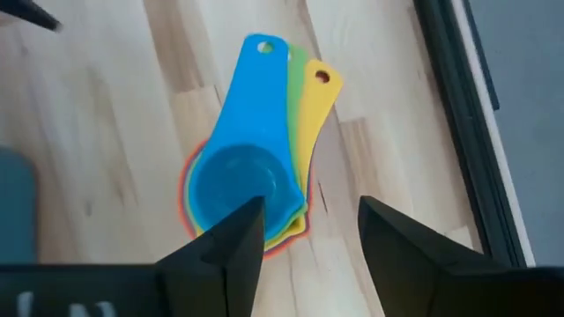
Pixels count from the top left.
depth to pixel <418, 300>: 2.6 inches.
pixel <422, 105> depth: 9.8 inches.
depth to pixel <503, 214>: 9.3 inches.
